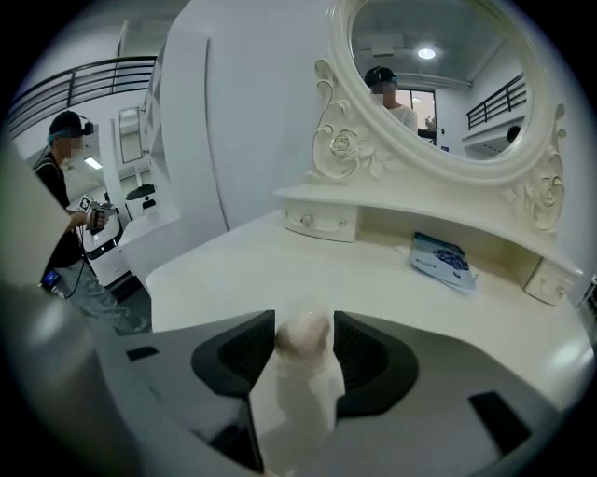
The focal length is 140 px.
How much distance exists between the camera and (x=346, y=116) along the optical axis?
0.786ft

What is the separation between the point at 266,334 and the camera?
0.089 metres

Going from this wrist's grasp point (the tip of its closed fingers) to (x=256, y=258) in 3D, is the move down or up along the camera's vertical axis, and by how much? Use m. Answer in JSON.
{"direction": "up", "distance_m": 0.022}

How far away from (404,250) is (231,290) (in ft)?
0.967

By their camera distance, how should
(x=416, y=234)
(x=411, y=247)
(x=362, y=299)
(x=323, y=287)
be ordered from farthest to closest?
(x=416, y=234) > (x=411, y=247) > (x=323, y=287) > (x=362, y=299)

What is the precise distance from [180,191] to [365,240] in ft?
2.759

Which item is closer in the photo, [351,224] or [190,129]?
[351,224]

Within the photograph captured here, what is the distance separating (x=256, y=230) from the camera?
34.9cm

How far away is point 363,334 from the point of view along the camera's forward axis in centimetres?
6.5

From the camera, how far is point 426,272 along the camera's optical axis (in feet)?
0.546

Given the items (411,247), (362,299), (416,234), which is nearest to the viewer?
(362,299)

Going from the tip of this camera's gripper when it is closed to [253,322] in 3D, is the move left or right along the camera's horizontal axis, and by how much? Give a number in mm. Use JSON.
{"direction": "left", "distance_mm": 23}

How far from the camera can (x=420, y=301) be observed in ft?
0.437

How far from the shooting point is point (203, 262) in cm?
23.9

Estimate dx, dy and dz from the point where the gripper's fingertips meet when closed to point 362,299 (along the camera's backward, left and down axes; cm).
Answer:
(-4.5, -8.2, 1.6)

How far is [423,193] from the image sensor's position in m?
0.223

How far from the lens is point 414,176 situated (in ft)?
0.735

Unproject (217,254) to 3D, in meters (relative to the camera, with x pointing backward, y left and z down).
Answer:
(-0.260, 0.164, 0.028)

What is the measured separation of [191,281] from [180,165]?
70.3cm

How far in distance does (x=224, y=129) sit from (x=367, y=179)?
0.680 meters

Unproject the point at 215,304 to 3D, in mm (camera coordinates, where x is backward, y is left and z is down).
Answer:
(-157, 108, 82)

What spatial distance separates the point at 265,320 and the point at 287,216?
0.245 meters

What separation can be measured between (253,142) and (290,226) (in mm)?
406

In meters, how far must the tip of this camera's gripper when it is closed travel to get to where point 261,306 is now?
0.067

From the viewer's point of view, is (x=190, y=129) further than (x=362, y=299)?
Yes

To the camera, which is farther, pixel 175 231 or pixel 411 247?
pixel 175 231

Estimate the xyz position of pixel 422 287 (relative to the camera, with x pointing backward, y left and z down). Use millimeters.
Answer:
(-150, -166, 63)
